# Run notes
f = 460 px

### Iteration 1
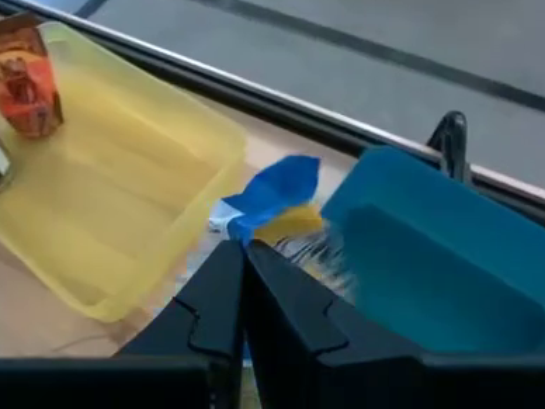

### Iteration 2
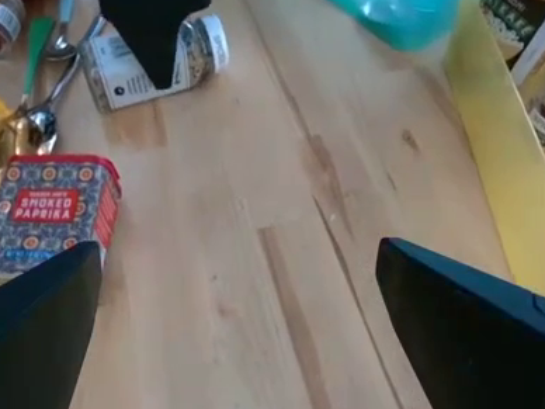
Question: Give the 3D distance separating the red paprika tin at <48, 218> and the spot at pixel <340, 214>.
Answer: roughly 18.2 cm

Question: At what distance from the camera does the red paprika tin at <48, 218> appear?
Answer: roughly 24.3 cm

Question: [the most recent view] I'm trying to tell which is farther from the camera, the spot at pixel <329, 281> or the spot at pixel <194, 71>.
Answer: the spot at pixel <194, 71>

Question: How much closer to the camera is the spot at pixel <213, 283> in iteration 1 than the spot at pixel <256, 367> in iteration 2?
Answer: 17.5 cm

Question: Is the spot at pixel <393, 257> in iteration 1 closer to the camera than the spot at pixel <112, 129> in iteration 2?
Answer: no

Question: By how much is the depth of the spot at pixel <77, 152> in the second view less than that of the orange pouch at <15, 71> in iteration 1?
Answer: 5.1 cm

